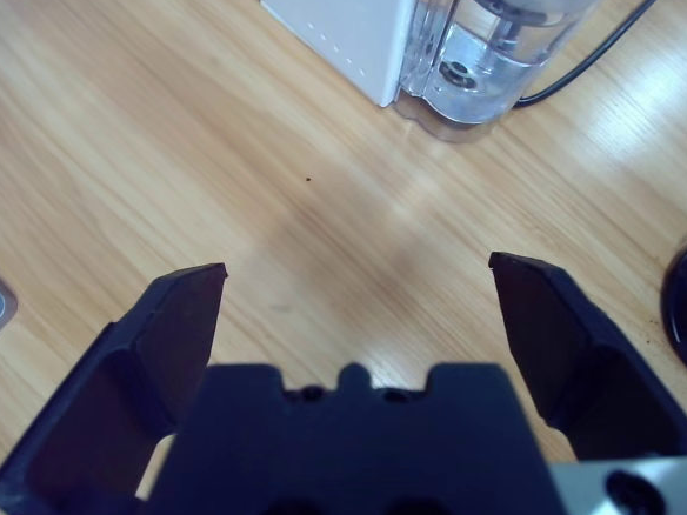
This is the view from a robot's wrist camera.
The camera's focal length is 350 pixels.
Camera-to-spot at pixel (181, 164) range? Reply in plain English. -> The distance between the lens and the spot at pixel (181, 164) is 0.252 meters.
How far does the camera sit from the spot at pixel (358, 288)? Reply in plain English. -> From the lens, the spot at pixel (358, 288) is about 0.237 meters away.
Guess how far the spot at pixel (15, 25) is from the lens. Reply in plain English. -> The z-distance from the camera to the spot at pixel (15, 25) is 0.273 meters.
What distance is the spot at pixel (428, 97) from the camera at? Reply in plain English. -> The image puts the spot at pixel (428, 97) at a depth of 0.232 meters.
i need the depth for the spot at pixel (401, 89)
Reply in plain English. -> The scene depth at the spot at pixel (401, 89) is 0.243 meters.
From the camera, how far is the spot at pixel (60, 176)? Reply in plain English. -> The spot at pixel (60, 176) has a depth from the camera of 0.250 meters.
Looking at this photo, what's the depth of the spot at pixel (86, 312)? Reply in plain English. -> The estimated depth of the spot at pixel (86, 312) from the camera is 0.233 meters.
